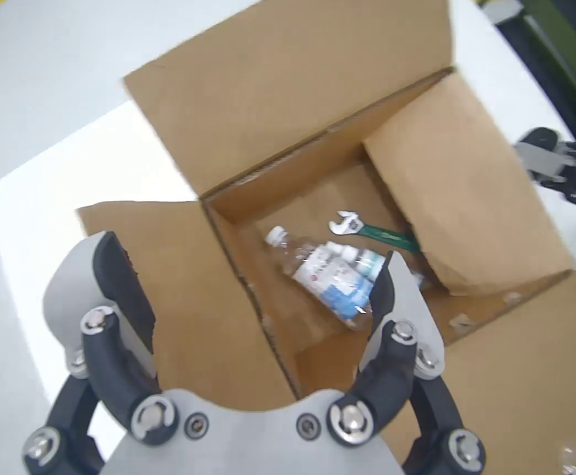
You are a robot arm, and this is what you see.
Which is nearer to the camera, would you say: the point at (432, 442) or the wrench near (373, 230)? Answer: point at (432, 442)
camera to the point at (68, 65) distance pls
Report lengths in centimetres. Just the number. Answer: 113.3
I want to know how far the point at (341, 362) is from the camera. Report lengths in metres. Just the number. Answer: 0.291
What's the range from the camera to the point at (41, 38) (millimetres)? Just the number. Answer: 1154
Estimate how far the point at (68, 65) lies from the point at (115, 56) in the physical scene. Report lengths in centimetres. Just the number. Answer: 26.5
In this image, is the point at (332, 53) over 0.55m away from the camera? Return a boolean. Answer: false
